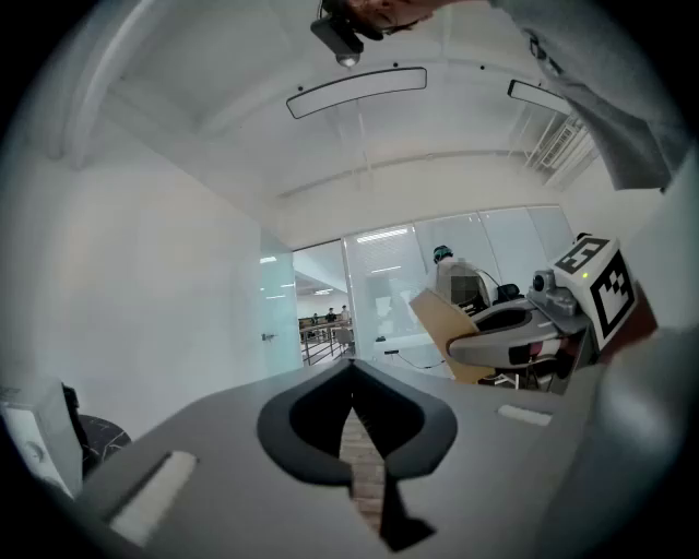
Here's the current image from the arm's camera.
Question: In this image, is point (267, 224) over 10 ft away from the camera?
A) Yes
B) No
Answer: B

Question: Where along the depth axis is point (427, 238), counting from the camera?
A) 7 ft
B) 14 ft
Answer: A

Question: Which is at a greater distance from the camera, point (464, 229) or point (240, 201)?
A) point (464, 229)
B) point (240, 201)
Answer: A

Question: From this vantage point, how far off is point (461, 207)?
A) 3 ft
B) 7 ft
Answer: B

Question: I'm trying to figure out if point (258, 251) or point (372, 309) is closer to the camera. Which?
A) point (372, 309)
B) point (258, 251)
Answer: B

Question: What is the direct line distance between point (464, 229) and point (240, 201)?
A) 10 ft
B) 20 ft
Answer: A

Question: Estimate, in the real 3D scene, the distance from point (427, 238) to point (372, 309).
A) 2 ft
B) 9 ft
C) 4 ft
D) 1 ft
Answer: C

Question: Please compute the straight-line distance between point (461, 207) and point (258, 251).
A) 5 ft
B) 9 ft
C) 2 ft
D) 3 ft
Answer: B

